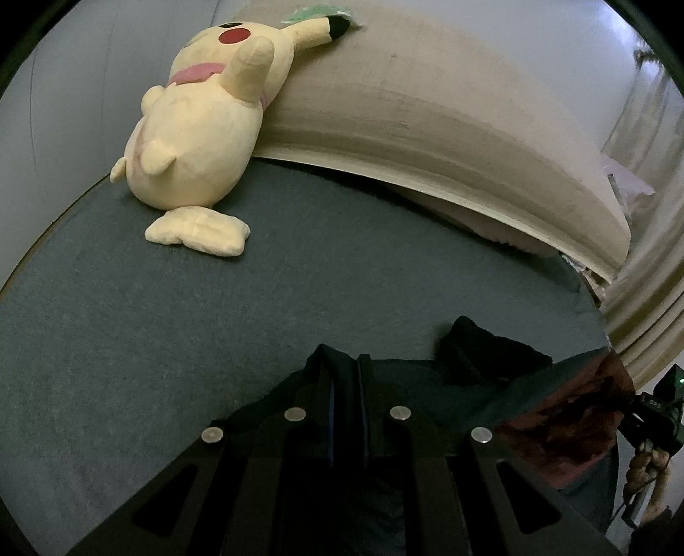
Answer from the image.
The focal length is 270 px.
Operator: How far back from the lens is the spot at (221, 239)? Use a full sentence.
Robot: The z-distance from the camera to the spot at (221, 239) is 226mm.
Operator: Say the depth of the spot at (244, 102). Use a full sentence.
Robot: Measured from the camera, the spot at (244, 102) is 212mm away.
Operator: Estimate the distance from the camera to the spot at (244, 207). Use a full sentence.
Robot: The distance from the camera to the spot at (244, 207) is 305mm.
